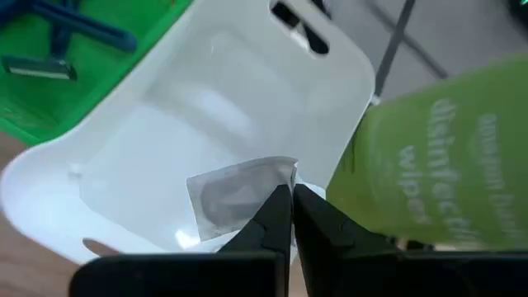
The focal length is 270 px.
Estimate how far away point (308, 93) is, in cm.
24.0
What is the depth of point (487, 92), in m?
0.12
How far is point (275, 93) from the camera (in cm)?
24.8
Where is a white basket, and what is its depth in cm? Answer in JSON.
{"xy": [229, 98], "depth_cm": 23.0}
